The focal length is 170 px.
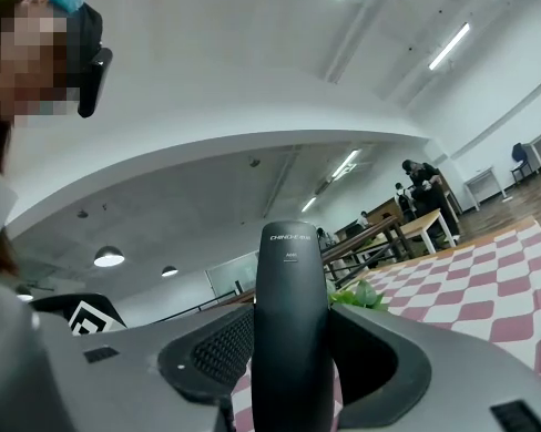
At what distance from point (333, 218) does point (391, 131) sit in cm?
445.0

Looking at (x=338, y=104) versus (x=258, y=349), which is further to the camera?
(x=338, y=104)

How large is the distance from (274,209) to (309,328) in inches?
244.06

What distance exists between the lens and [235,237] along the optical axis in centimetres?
571.6

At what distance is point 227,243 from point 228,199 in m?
1.66

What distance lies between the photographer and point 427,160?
2949mm

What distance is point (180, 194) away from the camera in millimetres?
3611

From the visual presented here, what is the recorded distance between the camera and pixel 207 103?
1447mm

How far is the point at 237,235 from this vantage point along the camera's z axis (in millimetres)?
5768

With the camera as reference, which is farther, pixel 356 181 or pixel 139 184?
pixel 356 181

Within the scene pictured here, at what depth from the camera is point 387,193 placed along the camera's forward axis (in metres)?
4.18

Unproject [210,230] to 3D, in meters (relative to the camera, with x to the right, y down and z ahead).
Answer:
(-2.048, 0.494, 5.544)

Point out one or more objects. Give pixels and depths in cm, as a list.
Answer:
- handset (294, 351): 9.1 cm

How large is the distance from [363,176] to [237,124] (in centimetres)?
481.7

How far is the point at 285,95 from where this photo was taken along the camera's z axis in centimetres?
181.0

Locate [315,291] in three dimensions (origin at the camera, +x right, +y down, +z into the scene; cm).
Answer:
(3.1, 5.4, 10.8)

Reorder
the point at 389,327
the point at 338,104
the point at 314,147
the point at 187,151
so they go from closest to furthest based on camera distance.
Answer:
the point at 389,327 < the point at 187,151 < the point at 338,104 < the point at 314,147

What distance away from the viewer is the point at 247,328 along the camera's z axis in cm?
9.7
